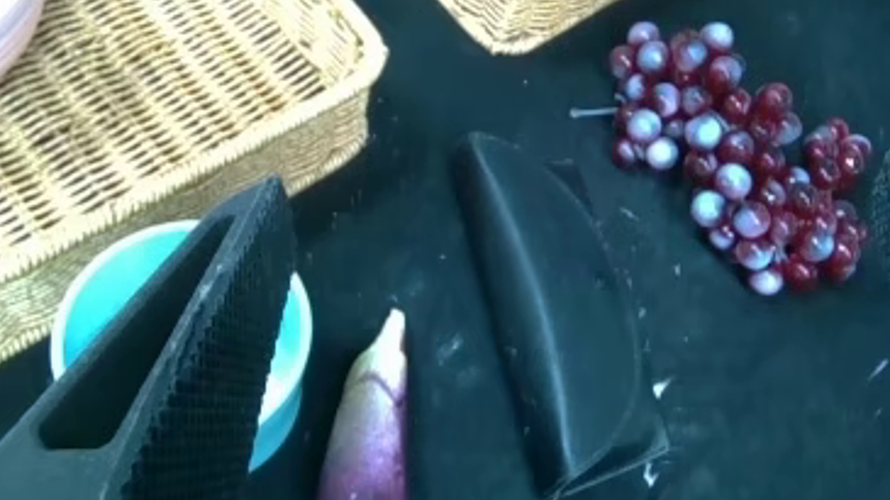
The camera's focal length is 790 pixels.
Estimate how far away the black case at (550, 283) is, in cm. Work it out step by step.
Actual size ≈ 16.8 cm
Endpoints: (511, 144), (607, 482)
Size in pixels = √((607 - 511)² + (482 - 144)²) = 351 px
Depth = focal length · actual size / size in pixels = 790 · 16.8 / 351 = 37.8 cm
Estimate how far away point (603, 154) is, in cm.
45.3
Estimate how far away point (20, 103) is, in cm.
36.5
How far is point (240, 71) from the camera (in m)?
0.406
